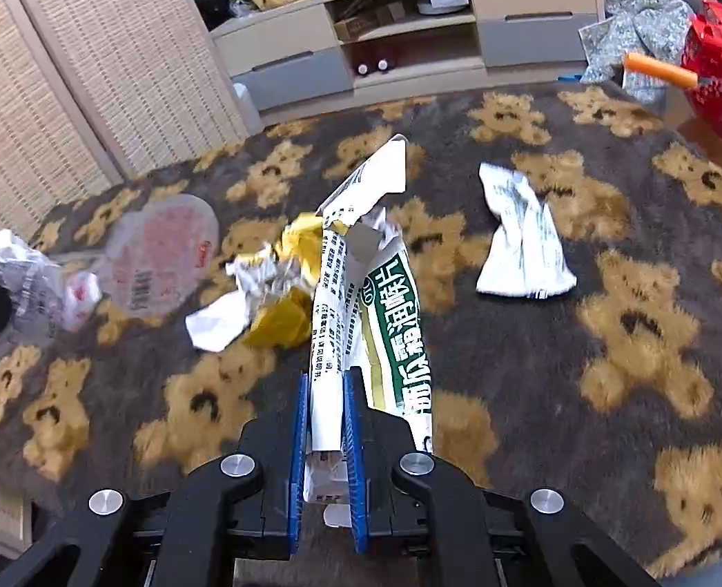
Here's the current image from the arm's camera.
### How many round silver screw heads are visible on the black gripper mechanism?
There are four round silver screw heads visible.

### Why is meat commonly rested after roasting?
Resting allows the meat to retain more of its juices when it is carved.

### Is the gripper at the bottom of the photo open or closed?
Nearly fully closed

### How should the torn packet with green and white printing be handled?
Gently, keeping its torn opening upright

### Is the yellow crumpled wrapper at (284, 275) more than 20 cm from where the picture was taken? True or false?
true

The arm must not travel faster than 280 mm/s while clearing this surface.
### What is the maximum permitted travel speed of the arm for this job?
The maximum permitted travel speed is 280 mm/s.

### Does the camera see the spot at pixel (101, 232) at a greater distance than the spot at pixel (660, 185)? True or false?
true

